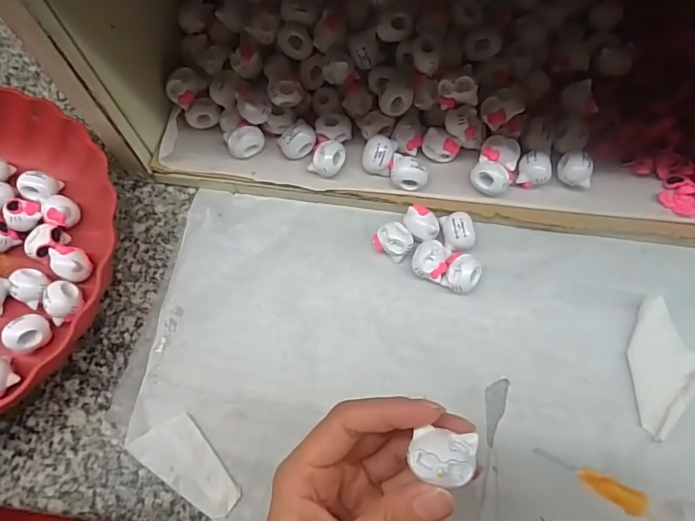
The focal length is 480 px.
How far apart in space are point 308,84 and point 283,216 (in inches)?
3.77

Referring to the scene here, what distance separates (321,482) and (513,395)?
146 millimetres

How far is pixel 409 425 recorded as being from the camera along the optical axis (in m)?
0.186

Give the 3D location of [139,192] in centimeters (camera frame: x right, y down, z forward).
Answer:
(-15.5, -5.1, 36.1)

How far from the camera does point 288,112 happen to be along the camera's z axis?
0.339m

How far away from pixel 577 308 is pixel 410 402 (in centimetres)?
17.8

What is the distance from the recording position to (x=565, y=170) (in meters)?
0.321

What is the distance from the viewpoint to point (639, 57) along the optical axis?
35.0cm

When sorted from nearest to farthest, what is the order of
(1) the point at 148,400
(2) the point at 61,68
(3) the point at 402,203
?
(2) the point at 61,68 → (1) the point at 148,400 → (3) the point at 402,203

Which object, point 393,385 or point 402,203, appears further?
point 402,203

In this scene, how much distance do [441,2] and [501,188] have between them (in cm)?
14.2

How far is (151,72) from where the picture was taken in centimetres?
32.4

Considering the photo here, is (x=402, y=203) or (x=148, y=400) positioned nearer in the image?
(x=148, y=400)

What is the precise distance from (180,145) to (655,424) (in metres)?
0.360

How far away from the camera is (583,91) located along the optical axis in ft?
1.115

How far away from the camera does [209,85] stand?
0.341 meters

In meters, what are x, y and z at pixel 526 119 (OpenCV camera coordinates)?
(0.126, -0.099, 0.340)

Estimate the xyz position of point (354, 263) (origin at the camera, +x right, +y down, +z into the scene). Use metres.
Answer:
(0.005, 0.002, 0.328)

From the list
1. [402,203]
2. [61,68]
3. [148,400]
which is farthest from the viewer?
[402,203]

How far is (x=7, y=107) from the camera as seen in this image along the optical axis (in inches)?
13.60

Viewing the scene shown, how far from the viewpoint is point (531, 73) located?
347 millimetres

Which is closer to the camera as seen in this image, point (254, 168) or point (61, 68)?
point (61, 68)

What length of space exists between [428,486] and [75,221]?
296 mm
